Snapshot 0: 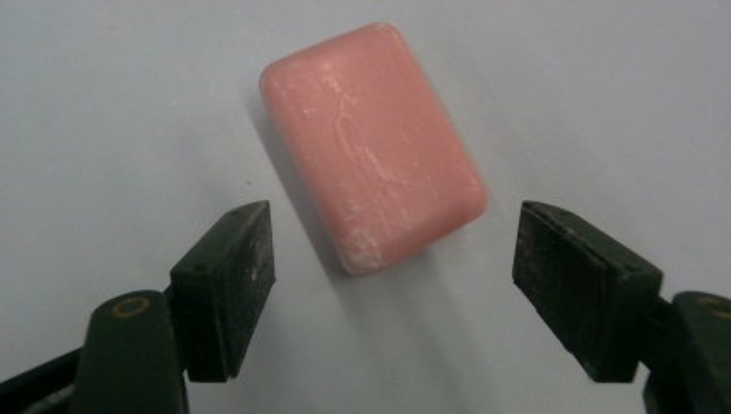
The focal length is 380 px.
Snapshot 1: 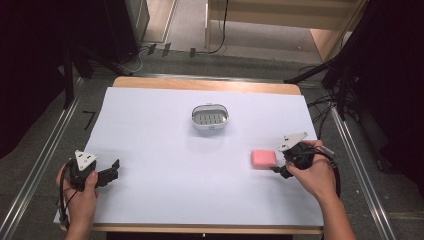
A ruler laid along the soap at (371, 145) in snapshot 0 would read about 7.3 cm.
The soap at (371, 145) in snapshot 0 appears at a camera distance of 11.6 cm.
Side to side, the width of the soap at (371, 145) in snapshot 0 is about 5.0 cm.
